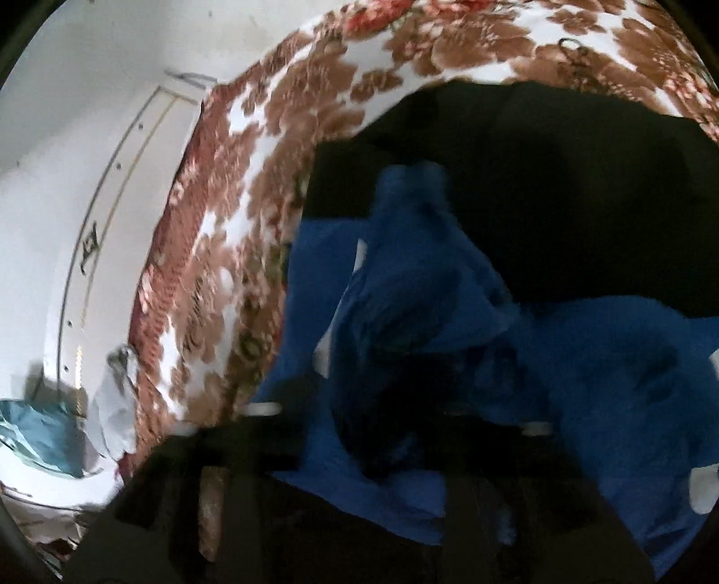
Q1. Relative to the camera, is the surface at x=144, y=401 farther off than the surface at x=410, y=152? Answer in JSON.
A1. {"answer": true}

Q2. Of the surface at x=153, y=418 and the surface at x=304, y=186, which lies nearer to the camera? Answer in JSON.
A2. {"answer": "surface at x=304, y=186"}

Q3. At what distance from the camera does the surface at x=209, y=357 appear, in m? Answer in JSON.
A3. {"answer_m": 0.325}

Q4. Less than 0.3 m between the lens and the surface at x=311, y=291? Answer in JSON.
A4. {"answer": true}

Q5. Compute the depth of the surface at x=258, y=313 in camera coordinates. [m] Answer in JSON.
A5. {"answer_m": 0.289}

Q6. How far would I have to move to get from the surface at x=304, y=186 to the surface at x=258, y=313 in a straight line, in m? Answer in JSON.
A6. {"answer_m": 0.152}

